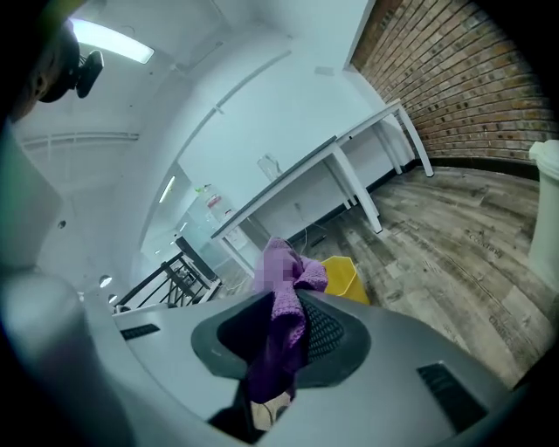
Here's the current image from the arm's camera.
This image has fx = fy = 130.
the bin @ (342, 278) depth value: 24 inches.
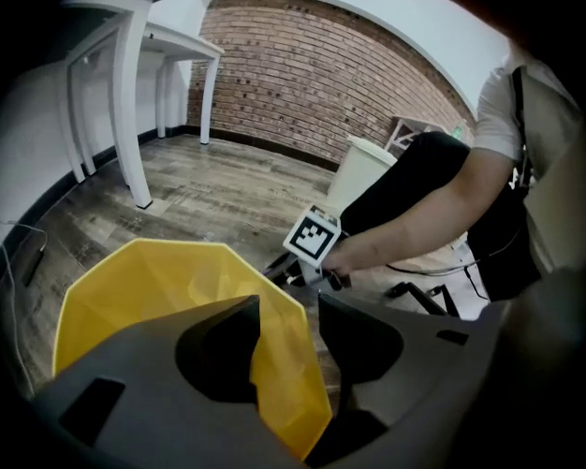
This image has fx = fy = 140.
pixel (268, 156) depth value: 43 inches.
